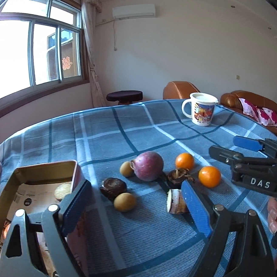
How wide does the hand have to open to take the purple round fruit near (149, 165)?
Roughly 48mm.
How far into the scene is the round slice near (62, 189), counting from the camera?
That's 157mm.
